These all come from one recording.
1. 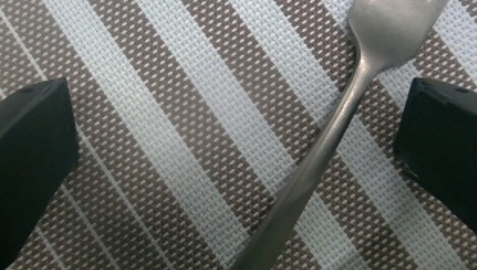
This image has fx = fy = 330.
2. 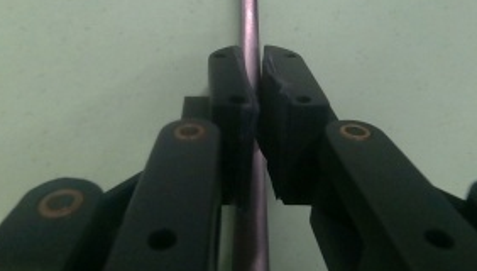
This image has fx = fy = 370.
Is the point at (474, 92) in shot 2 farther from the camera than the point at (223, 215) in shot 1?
Yes.
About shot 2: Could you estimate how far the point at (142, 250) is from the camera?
Approx. 49 mm.
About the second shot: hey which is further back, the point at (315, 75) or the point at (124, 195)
The point at (315, 75).
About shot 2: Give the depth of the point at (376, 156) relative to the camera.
Approx. 69 mm.
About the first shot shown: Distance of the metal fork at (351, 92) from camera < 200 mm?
Yes.
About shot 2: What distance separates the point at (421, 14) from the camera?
Approx. 130 mm.
